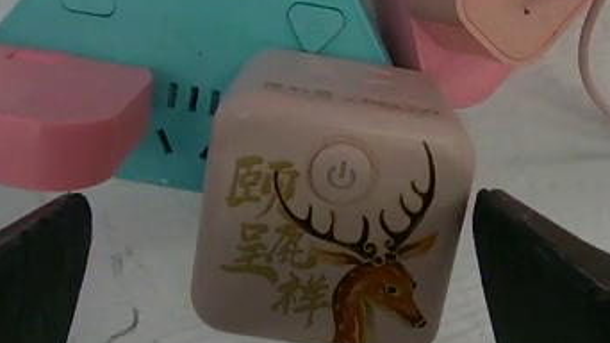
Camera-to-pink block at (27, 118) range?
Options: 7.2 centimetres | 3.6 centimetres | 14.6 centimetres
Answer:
14.6 centimetres
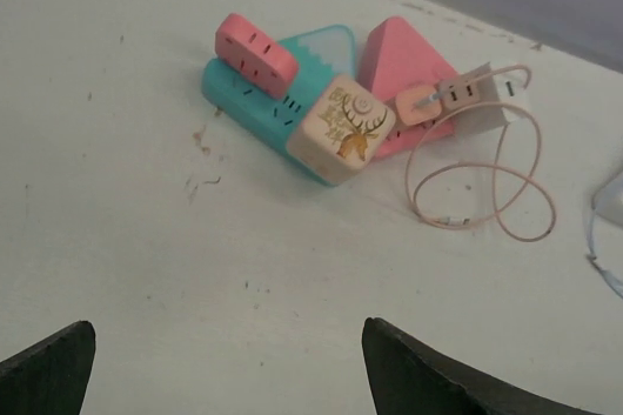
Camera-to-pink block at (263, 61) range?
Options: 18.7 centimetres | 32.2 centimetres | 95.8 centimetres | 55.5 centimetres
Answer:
32.2 centimetres
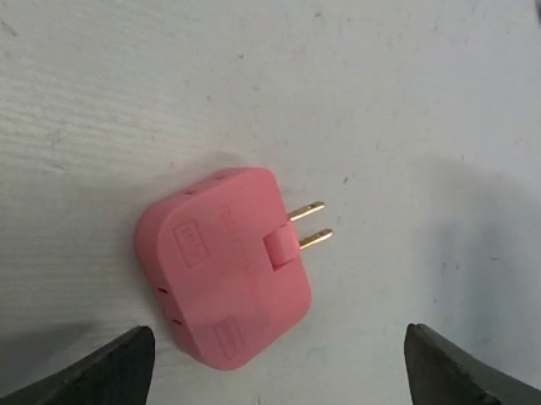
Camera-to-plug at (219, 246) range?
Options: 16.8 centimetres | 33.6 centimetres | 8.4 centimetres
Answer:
16.8 centimetres
